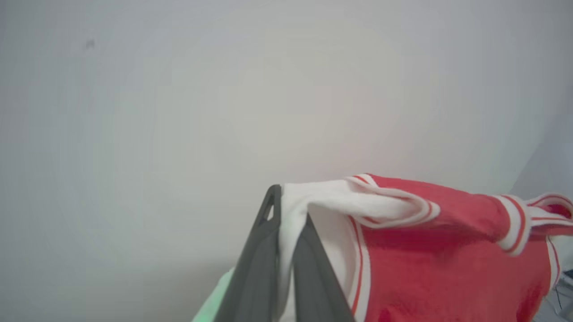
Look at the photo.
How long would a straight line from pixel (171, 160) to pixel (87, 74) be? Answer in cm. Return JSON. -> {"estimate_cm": 10.6}
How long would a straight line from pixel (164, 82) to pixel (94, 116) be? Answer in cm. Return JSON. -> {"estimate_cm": 7.3}
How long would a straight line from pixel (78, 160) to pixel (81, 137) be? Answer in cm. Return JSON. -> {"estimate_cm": 2.5}
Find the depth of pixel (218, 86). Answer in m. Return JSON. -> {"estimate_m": 0.225}
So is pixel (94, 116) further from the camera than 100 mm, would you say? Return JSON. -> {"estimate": true}
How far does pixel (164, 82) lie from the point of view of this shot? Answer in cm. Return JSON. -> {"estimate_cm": 21.2}
